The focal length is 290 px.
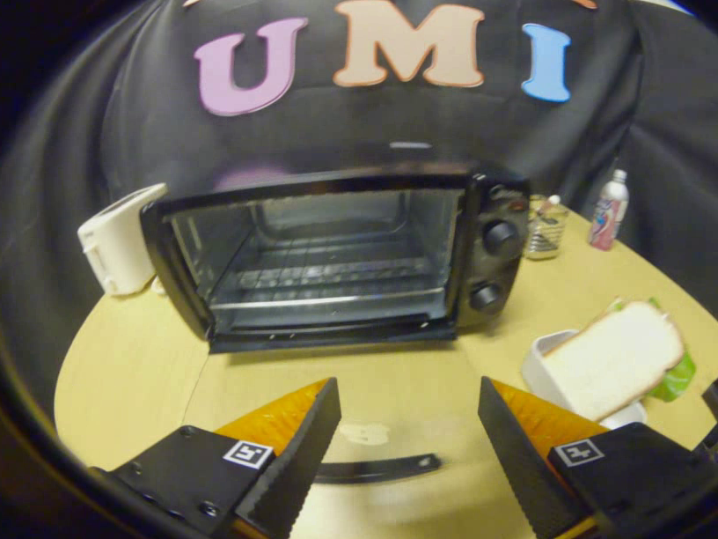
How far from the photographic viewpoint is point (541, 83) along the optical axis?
48.3cm

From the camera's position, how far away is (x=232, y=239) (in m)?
0.341

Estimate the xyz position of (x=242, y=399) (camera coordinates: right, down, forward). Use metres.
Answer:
(-0.120, 0.141, 0.239)

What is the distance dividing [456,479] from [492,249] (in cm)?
22.2

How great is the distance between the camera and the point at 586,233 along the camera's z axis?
48.5 cm

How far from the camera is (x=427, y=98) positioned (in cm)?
53.9

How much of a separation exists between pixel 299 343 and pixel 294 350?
27 mm

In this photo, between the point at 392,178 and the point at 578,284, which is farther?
the point at 578,284

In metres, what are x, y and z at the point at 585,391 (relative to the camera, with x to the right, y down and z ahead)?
(0.176, 0.116, 0.158)

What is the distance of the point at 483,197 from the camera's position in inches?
7.70

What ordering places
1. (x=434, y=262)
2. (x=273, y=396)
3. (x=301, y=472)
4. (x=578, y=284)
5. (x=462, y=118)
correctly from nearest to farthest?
(x=301, y=472)
(x=273, y=396)
(x=434, y=262)
(x=578, y=284)
(x=462, y=118)

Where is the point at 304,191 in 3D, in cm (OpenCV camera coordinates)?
(-4.0, -6.2, 19.4)

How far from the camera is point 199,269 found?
25.4 cm

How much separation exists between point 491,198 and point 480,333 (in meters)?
0.178

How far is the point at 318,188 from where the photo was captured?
194 millimetres

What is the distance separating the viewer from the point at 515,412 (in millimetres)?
91

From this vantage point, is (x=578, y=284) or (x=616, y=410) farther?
(x=578, y=284)

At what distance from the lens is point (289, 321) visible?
28.3cm

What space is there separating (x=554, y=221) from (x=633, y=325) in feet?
0.968

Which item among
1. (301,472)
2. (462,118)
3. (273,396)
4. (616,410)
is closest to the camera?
(301,472)

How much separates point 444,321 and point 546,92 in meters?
0.754

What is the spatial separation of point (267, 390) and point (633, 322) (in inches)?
13.58

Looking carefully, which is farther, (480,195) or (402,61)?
(402,61)
